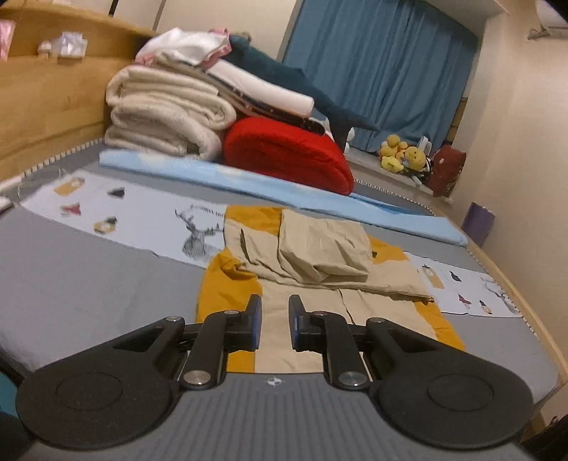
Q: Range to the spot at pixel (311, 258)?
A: 54.4 cm
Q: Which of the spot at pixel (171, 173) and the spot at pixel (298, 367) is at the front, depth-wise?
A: the spot at pixel (298, 367)
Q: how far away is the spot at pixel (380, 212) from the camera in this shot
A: 114.0 cm
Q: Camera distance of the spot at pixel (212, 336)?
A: 8.4 cm
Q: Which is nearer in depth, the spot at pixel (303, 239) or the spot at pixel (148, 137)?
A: the spot at pixel (303, 239)
